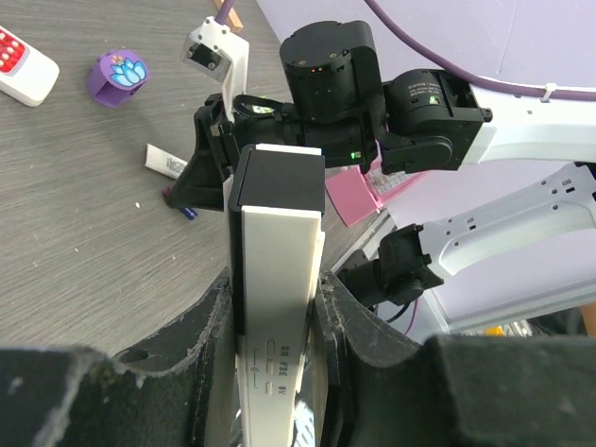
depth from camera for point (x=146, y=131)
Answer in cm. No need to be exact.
The camera is 45 centimetres from point (x=146, y=131).
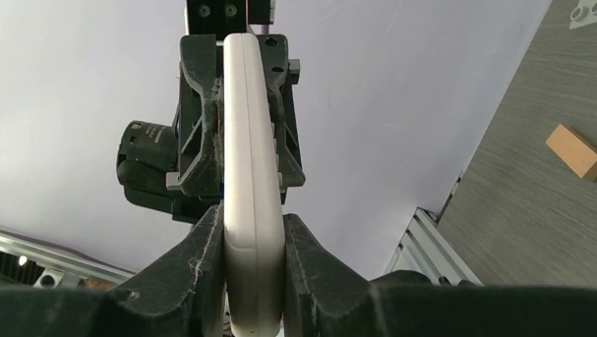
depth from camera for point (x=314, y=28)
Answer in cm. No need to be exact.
The camera is 65 centimetres from point (x=314, y=28).
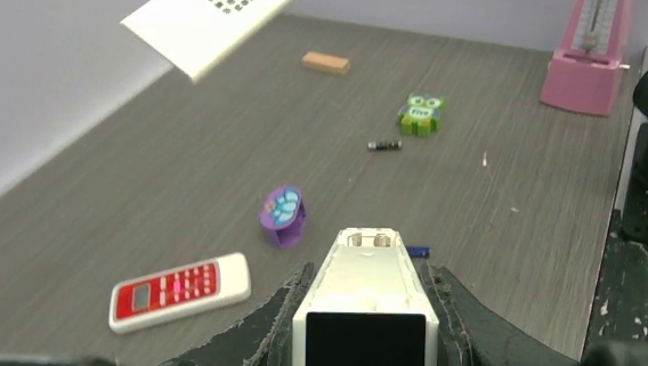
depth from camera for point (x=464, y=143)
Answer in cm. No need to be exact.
The camera is 61 centimetres from point (x=464, y=143).
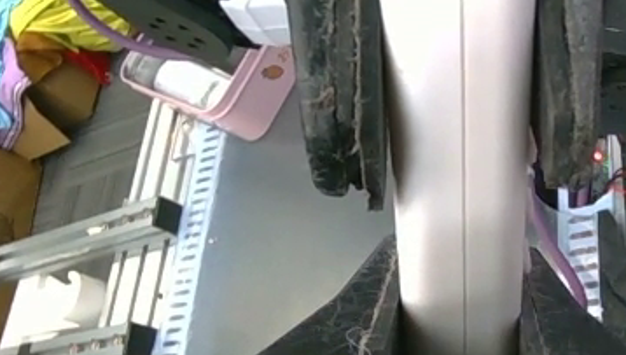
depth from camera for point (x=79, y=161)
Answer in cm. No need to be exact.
The camera is 272 centimetres from point (x=79, y=161).
